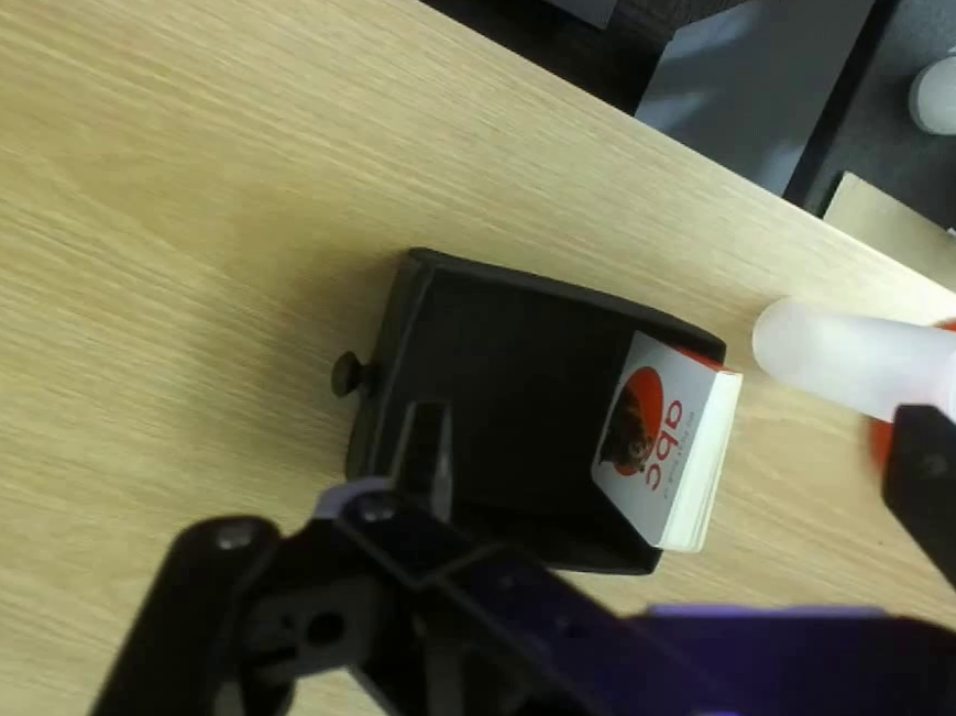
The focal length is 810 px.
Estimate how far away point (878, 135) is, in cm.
74.4
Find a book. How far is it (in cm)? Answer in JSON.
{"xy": [658, 463], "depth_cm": 40.5}
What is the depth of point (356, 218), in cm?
42.7
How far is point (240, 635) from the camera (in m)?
0.092
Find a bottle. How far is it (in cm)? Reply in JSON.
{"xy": [878, 364], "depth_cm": 39.8}
